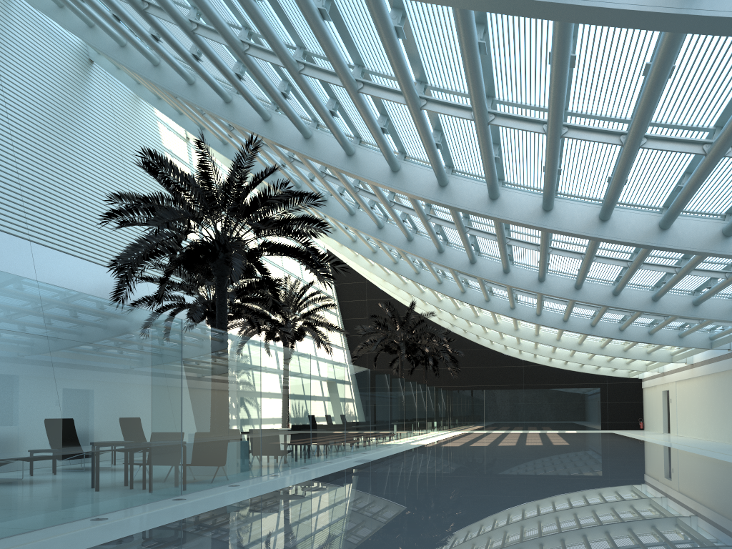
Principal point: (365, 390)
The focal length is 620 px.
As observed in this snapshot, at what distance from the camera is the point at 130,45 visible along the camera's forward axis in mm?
13108

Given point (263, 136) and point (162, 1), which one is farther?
point (263, 136)

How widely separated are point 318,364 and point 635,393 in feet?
97.7

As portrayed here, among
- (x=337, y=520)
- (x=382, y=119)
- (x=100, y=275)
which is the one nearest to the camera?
(x=337, y=520)

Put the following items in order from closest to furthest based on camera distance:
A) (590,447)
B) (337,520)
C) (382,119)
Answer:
(337,520), (382,119), (590,447)

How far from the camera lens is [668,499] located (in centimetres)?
877

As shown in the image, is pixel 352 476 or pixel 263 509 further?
pixel 352 476

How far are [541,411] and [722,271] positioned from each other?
26.8m

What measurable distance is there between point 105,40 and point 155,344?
28.2 feet

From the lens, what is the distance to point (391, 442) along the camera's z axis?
23.3 m

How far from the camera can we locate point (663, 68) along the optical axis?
19.3 ft

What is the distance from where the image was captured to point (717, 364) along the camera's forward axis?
2326cm

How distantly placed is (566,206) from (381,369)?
32726 millimetres

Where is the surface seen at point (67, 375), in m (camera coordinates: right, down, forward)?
(-3.37, -0.17, 7.04)

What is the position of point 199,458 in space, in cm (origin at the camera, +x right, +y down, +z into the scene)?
(-262, 107, 979)

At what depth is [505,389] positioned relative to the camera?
3983cm

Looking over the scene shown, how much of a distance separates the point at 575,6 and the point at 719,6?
102 cm

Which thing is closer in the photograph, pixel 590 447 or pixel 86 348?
pixel 86 348

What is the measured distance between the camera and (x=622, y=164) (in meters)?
8.18

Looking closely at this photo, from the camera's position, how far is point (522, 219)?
10927 mm

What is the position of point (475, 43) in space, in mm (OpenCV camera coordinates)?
(1134, -3580, 6438)

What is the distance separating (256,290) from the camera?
792 inches

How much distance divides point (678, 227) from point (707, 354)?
16.6 metres
